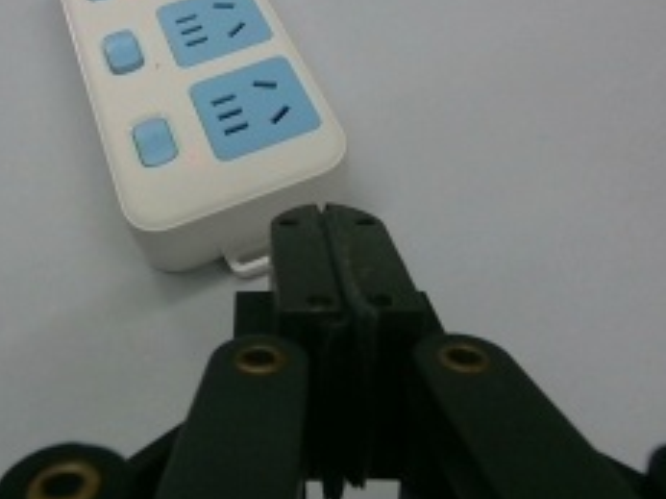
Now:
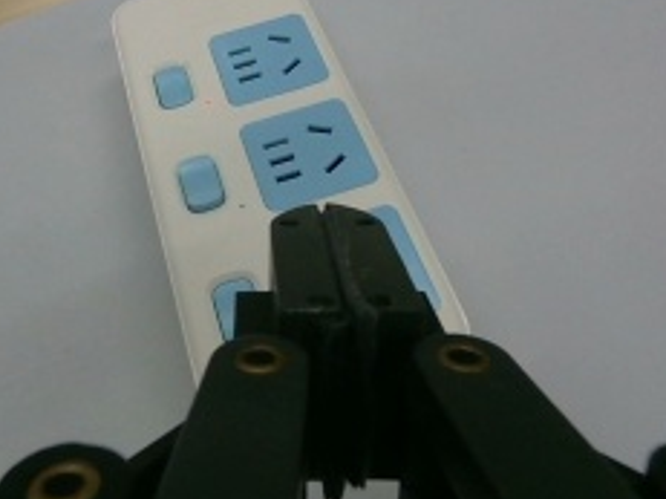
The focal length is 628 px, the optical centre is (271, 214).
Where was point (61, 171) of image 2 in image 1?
[8, 71]
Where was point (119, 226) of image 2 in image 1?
[59, 109]
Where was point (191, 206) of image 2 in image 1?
[116, 69]
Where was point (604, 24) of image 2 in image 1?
out of view
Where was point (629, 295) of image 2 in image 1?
[489, 128]
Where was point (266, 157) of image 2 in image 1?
[178, 27]
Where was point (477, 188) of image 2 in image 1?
[365, 59]
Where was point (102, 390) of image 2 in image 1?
[47, 233]
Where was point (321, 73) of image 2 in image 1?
out of view
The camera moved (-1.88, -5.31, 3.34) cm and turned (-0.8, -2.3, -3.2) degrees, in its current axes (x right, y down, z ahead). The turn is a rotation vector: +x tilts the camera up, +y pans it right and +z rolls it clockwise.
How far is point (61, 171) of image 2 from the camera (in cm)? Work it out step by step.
In image 1: (8, 71)
Lens distortion: small
With the camera's turn undone = (8, 71) rotated by (0.8, 2.3, 3.2) degrees = (45, 50)
Disparity in y = 50 - 171 = -121 px
Pixels from centre = 50 - 214 = -164 px
Depth = (focal length * move down - pixels from centre * move ahead) / disparity = (628 * (-5.31) - (-164) * 3.34) / (-121) = (-3334.68 - (-547.76)) / (-121) = -2786.92 / (-121) = 23.0 cm
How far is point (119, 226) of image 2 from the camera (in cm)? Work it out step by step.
In image 1: (59, 109)
Lens distortion: small
With the camera's turn undone = (59, 109) rotated by (0.8, 2.3, 3.2) degrees = (93, 90)
Disparity in y = 90 - 226 = -136 px
Pixels from centre = 90 - 214 = -124 px
Depth = (focal length * move down - pixels from centre * move ahead) / disparity = (628 * (-5.31) - (-124) * 3.34) / (-136) = (-3334.68 - (-414.16)) / (-136) = -2920.52 / (-136) = 21.5 cm
